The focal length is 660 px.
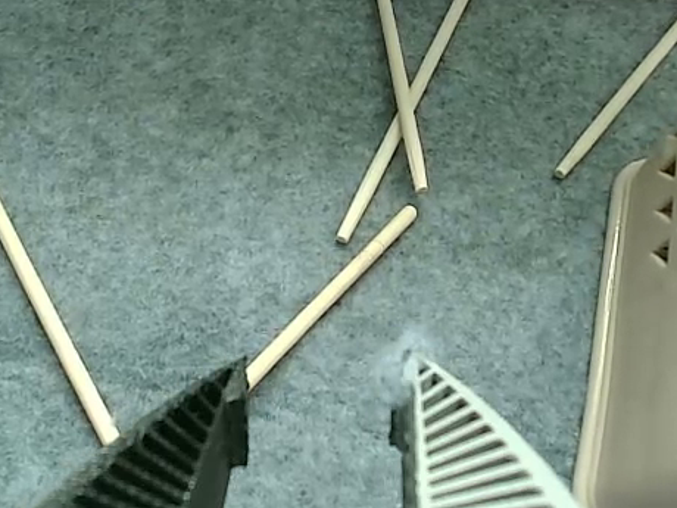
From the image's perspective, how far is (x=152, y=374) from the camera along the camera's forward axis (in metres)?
0.203

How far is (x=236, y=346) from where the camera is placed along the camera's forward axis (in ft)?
0.688

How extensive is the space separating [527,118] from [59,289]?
18.3 cm

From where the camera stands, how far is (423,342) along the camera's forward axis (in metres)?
0.218

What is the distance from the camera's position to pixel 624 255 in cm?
23.2

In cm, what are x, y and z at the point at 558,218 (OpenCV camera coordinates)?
(7.8, -1.2, 24.5)

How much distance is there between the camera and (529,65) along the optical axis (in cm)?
27.6

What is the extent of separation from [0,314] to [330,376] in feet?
0.355

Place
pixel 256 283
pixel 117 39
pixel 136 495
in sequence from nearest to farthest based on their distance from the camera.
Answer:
pixel 136 495, pixel 256 283, pixel 117 39

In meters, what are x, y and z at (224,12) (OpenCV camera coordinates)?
(-0.047, -0.098, 0.273)

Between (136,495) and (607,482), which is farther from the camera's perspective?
(607,482)

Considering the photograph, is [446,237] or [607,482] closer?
[607,482]

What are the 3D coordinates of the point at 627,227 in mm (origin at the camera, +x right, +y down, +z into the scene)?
(98, -9, 237)

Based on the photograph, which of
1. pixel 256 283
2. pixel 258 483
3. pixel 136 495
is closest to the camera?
pixel 136 495

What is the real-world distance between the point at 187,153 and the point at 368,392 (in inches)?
4.26

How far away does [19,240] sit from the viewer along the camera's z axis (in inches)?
8.61

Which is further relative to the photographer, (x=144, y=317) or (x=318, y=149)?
(x=318, y=149)

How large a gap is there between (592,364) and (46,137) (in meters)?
0.204

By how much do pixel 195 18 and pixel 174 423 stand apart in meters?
0.207

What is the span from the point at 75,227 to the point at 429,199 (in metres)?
0.125

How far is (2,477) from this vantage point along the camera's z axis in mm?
185

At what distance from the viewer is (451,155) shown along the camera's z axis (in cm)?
25.3

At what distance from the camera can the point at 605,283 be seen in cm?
23.2
